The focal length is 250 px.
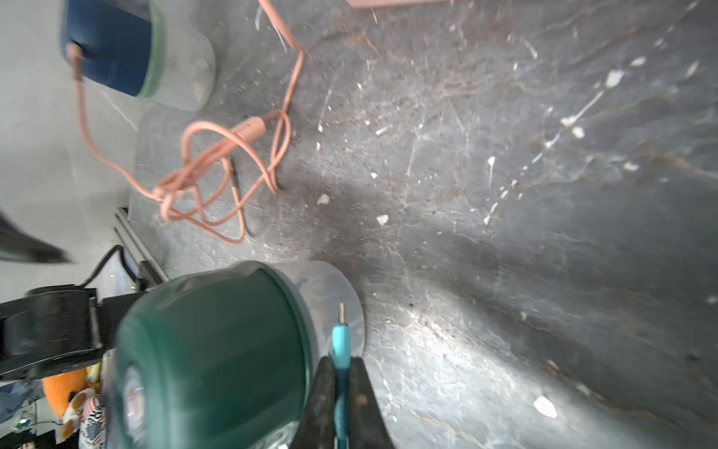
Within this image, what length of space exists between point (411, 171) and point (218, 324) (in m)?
0.122

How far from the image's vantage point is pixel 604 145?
0.101 meters

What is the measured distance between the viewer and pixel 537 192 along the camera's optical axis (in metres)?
0.113

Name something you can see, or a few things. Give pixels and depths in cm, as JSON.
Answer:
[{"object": "teal plug", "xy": [341, 342], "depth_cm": 8.8}]

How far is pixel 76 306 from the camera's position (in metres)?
0.291

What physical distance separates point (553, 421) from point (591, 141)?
11.3cm

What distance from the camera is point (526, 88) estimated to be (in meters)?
0.115

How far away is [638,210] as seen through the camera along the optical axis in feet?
0.313

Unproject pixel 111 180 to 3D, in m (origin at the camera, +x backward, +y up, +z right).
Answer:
(-0.521, 0.087, -0.486)

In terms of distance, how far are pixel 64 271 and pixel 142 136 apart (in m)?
0.334

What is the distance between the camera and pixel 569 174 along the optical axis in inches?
4.21

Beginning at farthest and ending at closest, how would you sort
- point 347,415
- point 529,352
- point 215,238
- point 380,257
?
1. point 215,238
2. point 380,257
3. point 529,352
4. point 347,415

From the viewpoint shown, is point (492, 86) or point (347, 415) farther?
point (492, 86)

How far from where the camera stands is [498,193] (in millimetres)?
122

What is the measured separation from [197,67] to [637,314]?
37.0 cm

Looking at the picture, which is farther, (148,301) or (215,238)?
(215,238)

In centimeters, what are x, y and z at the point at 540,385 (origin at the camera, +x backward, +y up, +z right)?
(-11.3, -6.8, 8.8)

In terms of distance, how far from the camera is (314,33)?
19.4cm
